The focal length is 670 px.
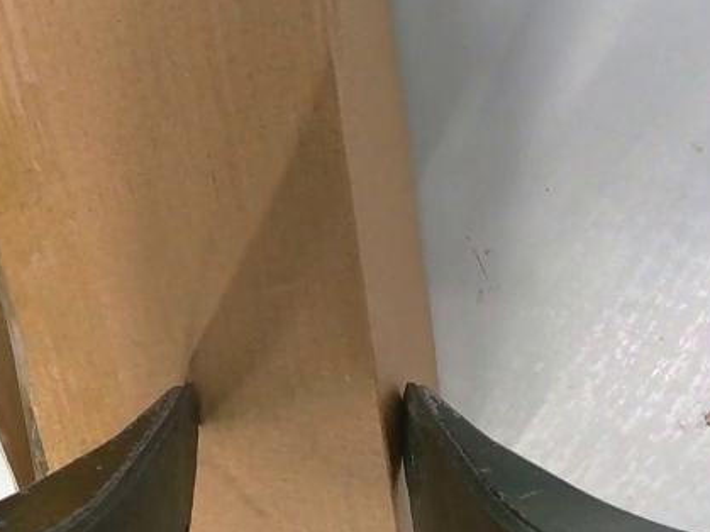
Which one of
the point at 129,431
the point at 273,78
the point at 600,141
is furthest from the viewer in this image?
the point at 600,141

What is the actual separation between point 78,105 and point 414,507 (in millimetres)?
110

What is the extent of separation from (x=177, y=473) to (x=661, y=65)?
0.452 ft

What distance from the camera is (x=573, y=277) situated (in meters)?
0.17

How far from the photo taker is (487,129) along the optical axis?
16.9 centimetres

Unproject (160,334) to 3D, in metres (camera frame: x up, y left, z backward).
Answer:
(-0.016, 0.046, -0.151)

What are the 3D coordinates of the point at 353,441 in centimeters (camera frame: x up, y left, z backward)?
(-3.9, 0.1, -14.5)

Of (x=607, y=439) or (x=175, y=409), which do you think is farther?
(x=607, y=439)

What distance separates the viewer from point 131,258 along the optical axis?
14.8cm

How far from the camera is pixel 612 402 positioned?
176 millimetres

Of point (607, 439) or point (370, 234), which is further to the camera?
point (607, 439)

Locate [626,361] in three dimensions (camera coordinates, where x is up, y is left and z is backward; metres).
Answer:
(-0.025, -0.069, -0.172)

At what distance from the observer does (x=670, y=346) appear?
0.556 feet

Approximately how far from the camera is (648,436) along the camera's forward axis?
6.92 inches

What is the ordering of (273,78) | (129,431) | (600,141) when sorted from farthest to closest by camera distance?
(600,141)
(273,78)
(129,431)

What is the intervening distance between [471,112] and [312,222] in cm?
5.7

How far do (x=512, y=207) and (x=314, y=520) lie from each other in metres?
0.09

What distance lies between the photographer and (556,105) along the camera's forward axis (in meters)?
0.16

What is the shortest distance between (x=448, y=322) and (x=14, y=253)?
0.369 ft

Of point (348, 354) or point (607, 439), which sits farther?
point (607, 439)

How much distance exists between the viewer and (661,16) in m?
0.16

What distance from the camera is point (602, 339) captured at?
0.566 feet

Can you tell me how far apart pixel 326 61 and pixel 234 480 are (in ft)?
0.32
